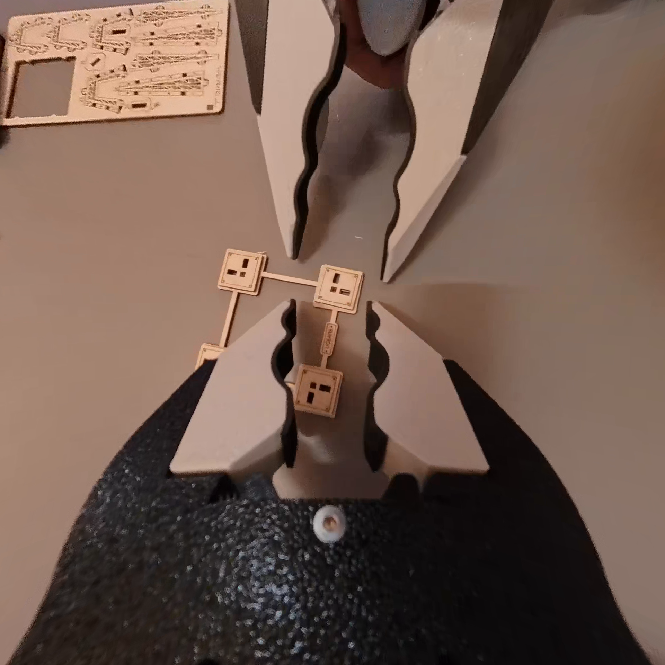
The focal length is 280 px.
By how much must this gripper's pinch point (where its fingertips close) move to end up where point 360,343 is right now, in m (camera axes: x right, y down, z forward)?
(0.016, 0.021, 0.007)

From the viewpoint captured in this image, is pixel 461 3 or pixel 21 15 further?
pixel 21 15

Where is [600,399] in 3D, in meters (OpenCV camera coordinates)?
(0.141, 0.035, 0.147)

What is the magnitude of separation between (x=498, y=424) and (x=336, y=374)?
9.2 centimetres

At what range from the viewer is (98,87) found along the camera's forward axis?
19.4 cm

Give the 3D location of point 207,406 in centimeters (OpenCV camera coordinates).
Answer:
(-3.5, 2.0, 7.7)

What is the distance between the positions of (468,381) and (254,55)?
0.140 meters

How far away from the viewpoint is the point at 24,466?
16.2cm

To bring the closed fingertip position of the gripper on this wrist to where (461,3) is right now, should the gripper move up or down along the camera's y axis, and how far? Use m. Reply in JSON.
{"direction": "up", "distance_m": 0.088}

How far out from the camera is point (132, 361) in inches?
6.59

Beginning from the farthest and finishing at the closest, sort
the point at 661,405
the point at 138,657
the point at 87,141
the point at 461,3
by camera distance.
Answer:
the point at 87,141 → the point at 661,405 → the point at 461,3 → the point at 138,657

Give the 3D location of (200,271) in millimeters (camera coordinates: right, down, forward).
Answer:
(-82, -38, 173)

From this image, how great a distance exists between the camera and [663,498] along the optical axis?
138mm

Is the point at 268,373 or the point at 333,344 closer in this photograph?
the point at 268,373

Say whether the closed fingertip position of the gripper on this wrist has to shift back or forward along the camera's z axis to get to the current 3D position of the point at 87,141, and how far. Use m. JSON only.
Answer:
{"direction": "forward", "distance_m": 0.039}

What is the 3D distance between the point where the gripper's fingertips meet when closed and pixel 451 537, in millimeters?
117

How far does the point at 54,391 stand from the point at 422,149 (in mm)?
237

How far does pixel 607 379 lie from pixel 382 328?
13.4 centimetres

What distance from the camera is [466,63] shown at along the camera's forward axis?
3.69 inches

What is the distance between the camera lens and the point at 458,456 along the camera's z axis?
65 millimetres

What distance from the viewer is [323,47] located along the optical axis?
99 millimetres

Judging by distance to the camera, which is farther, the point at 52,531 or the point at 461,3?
the point at 52,531

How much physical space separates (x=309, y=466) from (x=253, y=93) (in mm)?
174

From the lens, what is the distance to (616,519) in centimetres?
13.9

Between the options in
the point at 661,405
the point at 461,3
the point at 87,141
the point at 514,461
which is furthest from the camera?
the point at 87,141

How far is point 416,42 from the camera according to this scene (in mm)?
94

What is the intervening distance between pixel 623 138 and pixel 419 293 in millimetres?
153
